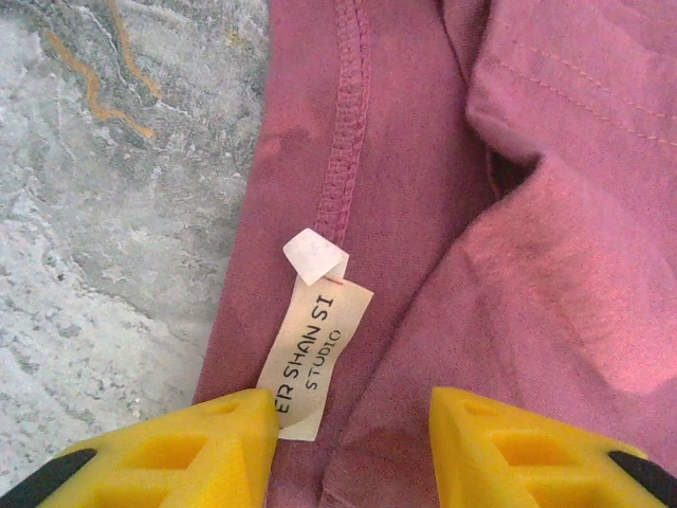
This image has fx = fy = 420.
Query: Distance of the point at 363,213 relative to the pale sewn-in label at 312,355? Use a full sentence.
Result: The pale sewn-in label at 312,355 and the point at 363,213 are 3.3 centimetres apart.
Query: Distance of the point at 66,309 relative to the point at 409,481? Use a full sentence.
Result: The point at 409,481 and the point at 66,309 are 8.6 centimetres apart.
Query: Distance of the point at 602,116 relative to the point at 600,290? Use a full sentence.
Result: The point at 600,290 and the point at 602,116 are 4.5 centimetres apart.
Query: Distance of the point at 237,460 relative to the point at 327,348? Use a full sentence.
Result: The point at 327,348 and the point at 237,460 are 3.0 centimetres apart.
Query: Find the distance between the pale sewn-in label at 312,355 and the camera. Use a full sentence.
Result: The z-distance from the camera to the pale sewn-in label at 312,355 is 9.1 centimetres.
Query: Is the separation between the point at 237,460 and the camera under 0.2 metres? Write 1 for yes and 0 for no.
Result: 1
